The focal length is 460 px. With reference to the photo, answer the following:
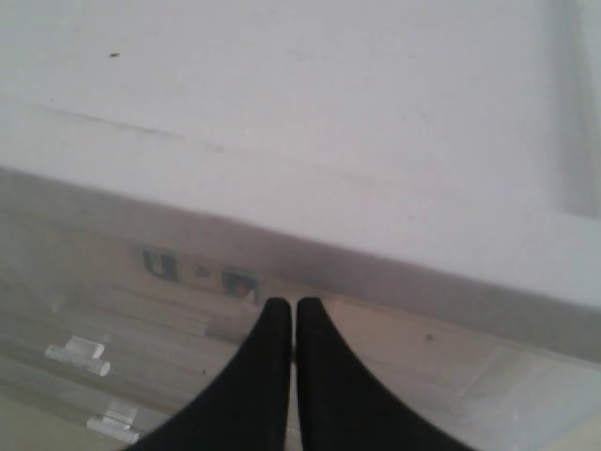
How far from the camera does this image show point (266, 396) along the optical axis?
0.241ft

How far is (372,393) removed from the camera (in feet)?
0.245

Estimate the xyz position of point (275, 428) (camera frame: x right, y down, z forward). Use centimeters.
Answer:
(-0.3, 3.1, 6.5)

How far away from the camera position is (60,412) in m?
0.282

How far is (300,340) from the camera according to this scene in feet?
0.315

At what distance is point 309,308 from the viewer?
0.351 ft

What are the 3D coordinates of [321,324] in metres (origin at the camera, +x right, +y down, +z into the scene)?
(0.005, 0.026, 0.099)

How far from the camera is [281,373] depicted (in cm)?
8.2

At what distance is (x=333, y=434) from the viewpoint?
62 millimetres

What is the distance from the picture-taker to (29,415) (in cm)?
28.1

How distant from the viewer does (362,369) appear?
8.3 cm
